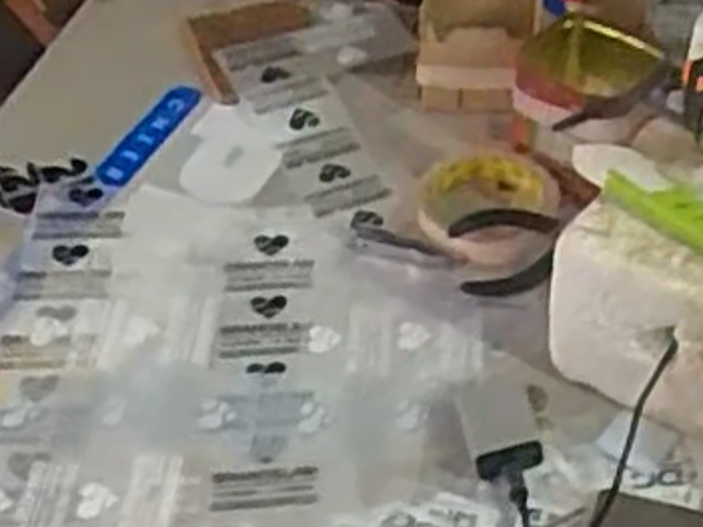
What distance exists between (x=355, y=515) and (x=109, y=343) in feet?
0.659

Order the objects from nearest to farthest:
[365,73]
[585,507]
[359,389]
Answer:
[585,507] → [359,389] → [365,73]

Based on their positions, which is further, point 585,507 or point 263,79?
point 263,79

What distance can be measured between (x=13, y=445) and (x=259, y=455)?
0.451 ft

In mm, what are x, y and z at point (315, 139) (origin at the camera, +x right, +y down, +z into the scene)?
(-26, -90, 952)

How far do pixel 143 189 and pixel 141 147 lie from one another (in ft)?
0.179

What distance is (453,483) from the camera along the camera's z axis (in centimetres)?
72.2

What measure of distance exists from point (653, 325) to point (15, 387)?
0.375 metres

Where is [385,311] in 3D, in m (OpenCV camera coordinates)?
(0.022, 0.030, 0.822)

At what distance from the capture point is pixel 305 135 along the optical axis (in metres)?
0.957

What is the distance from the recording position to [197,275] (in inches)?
33.64

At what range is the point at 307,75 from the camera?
1003mm

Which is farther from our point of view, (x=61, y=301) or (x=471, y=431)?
(x=61, y=301)

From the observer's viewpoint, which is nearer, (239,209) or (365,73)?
(239,209)

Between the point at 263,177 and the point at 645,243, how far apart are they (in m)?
0.337

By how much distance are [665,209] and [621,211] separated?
0.084ft

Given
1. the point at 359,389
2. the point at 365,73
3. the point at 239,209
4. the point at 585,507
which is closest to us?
the point at 585,507

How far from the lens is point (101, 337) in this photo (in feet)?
2.691

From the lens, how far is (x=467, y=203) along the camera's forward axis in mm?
905

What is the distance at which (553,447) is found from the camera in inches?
28.95

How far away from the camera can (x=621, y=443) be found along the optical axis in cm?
73.5

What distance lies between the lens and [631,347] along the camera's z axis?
2.387 ft

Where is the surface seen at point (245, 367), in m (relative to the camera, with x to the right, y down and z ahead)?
(-0.063, 0.063, 0.807)
